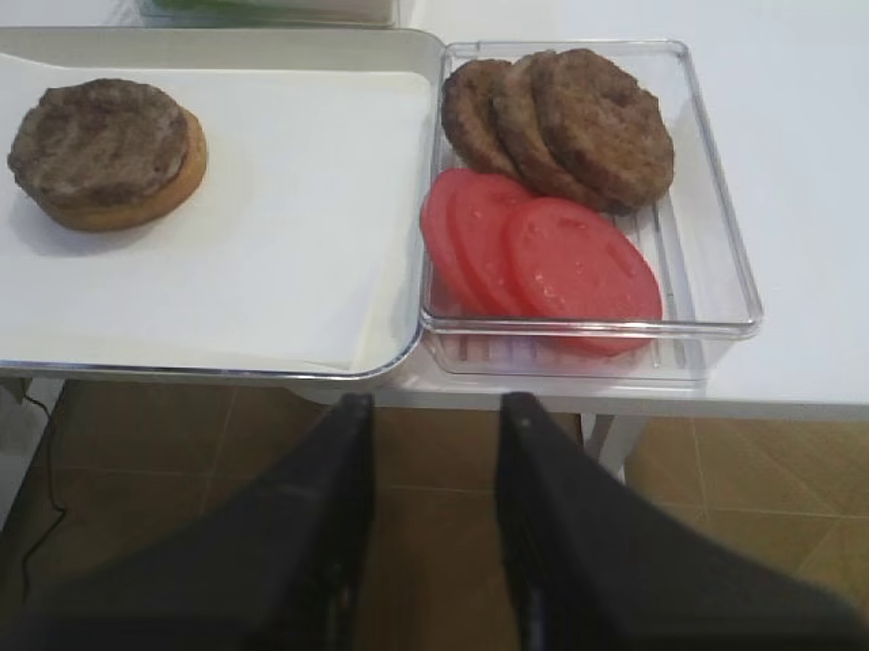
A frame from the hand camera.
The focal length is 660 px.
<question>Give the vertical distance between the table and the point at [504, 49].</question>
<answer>4.6 centimetres</answer>
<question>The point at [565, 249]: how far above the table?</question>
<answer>3.3 centimetres</answer>
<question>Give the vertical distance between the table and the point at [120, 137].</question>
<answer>3.8 centimetres</answer>
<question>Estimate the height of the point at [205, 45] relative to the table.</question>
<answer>1.6 centimetres</answer>
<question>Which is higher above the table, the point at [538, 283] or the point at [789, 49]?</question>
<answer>The point at [538, 283]</answer>
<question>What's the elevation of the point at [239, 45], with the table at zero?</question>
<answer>1.6 centimetres</answer>
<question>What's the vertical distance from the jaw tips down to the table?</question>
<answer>15.3 centimetres</answer>
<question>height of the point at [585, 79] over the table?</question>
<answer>5.6 centimetres</answer>
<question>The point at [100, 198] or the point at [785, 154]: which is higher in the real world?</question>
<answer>The point at [100, 198]</answer>
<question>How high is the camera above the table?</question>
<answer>26.7 centimetres</answer>
